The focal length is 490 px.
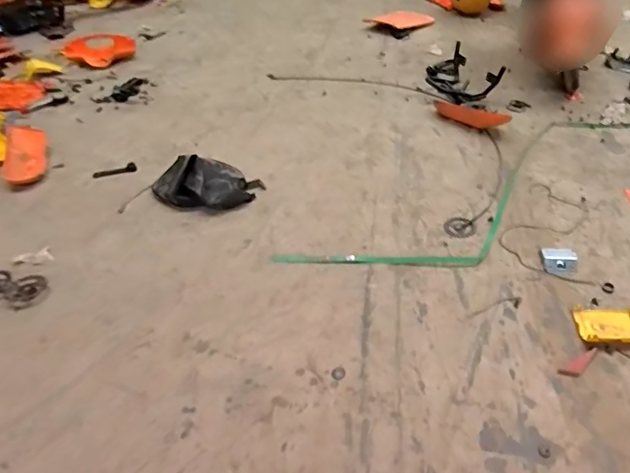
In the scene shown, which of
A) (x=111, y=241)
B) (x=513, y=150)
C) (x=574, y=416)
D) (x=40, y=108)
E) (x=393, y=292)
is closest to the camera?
(x=574, y=416)

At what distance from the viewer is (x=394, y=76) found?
6.726 feet

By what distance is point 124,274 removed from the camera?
4.120ft

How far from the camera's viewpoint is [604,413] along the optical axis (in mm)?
847

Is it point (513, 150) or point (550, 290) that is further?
point (513, 150)

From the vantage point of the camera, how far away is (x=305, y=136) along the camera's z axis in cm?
173.2

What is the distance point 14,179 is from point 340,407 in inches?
47.40

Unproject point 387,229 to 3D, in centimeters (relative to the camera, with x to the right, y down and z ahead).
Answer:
(20.3, -1.9, 132.7)

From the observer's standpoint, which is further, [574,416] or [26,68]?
[26,68]

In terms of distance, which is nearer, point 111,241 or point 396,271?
point 396,271

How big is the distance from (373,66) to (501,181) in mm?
992

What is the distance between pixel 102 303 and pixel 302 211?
0.526 m

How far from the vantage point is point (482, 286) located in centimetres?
112.1

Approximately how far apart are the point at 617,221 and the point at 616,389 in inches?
22.18

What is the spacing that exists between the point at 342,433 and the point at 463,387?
0.812 ft

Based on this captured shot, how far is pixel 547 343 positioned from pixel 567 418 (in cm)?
17.1

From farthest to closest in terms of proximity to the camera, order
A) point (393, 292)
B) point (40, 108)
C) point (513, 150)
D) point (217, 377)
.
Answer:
point (40, 108) → point (513, 150) → point (393, 292) → point (217, 377)

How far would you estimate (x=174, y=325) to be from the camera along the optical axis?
1134 mm

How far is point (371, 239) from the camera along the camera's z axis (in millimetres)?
1291

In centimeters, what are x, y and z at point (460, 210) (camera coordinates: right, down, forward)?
(41.9, -7.5, 134.8)

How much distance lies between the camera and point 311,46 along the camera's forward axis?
2391 millimetres

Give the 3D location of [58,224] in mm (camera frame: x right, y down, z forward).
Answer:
(-647, -33, 1399)

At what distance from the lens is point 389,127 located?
5.677 ft
